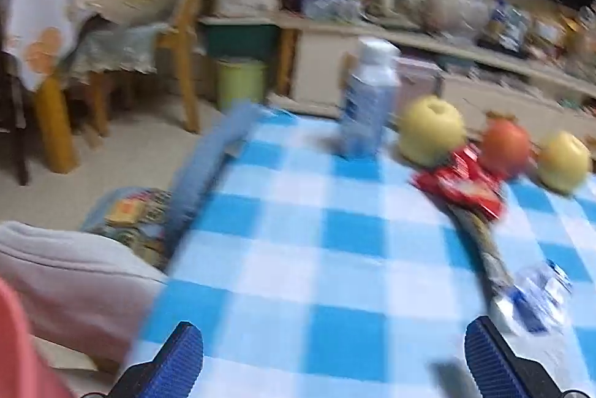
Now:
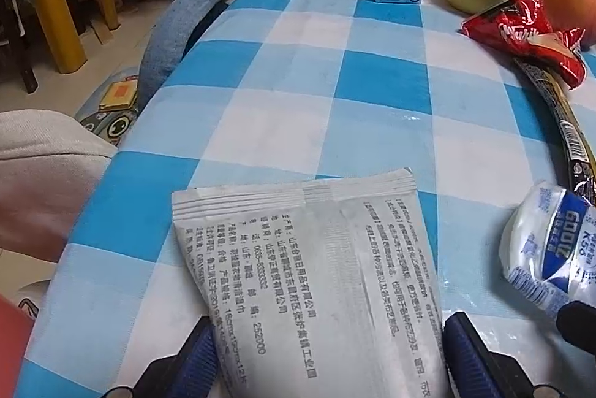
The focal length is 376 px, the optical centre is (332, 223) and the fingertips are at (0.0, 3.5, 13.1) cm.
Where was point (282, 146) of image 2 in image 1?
[284, 284]
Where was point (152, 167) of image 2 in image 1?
[194, 292]
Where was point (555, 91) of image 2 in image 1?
[480, 229]
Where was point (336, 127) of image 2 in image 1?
[322, 270]
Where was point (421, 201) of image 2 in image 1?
[381, 323]
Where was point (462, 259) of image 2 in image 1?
[411, 367]
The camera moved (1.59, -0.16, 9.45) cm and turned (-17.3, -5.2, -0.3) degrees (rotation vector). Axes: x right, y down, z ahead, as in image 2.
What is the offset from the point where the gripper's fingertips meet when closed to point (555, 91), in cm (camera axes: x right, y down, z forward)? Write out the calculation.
In image 1: (480, 229)
Lens distortion: too large to triangulate
Depth ≈ 20.5 cm
Right of the camera ≈ 14.7 cm
Down from the camera ≈ -8.7 cm
Offset = (right, down, depth) - fingertips = (14.7, -8.7, 20.5) - (0.0, 3.5, 13.1) = (14.7, -12.2, 7.4) cm
Between the fingers? no
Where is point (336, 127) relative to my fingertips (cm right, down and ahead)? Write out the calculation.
In image 1: (322, 270)
Lens distortion: too large to triangulate
Depth ≈ 18.8 cm
Right of the camera = (x - centre x) × depth / focal length = (336 - 332) × 18.8 / 376 = 0.2 cm
Down from the camera = (y - centre y) × depth / focal length = (127 - 223) × 18.8 / 376 = -4.8 cm
Offset = (right, down, depth) - fingertips = (0.2, -4.8, 18.8) - (0.0, 3.5, 13.1) = (0.2, -8.3, 5.7) cm
Between the fingers? no
